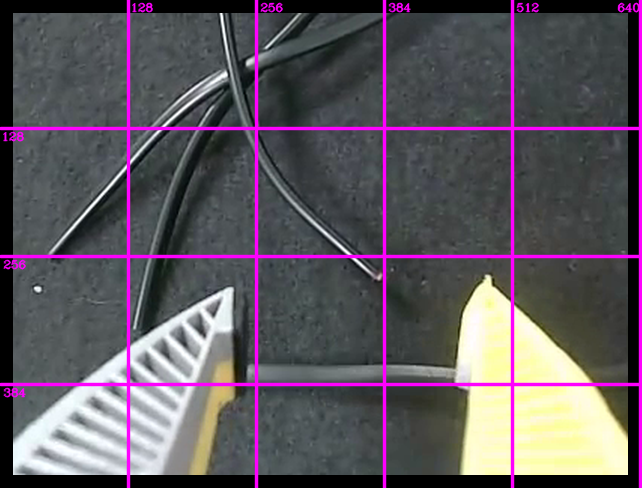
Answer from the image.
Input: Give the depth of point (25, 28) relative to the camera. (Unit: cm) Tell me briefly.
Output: Maybe 21.4 cm.
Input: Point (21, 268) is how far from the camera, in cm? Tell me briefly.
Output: Maybe 19.1 cm.
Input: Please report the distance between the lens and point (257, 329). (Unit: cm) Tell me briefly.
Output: About 17.0 cm.
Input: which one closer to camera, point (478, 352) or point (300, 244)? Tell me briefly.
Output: Point (478, 352), by the look of it.
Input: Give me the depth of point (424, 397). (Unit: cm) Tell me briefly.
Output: I'd say 15.7 cm.
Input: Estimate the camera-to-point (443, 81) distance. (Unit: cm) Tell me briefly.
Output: I'd say 17.5 cm.
